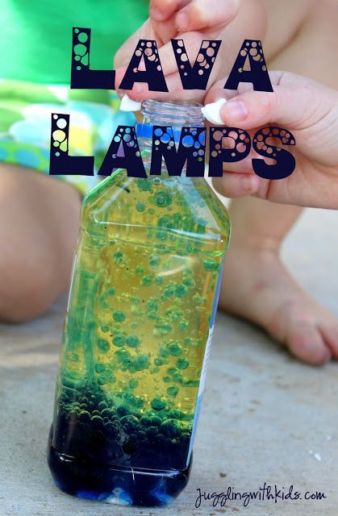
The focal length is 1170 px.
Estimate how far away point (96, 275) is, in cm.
57.3
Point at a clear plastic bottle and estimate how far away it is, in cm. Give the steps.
Location: (138, 332)
Opposite edges: (112, 500), (173, 103)
Size in pixels = √((173 − 112)² + (500 − 103)²) = 402 px
Actual size ≈ 19.7 cm
Distance = focal length × actual size / size in pixels = 1170 × 19.7 / 402 = 57.3 cm
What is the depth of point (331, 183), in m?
0.67
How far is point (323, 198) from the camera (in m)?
0.67
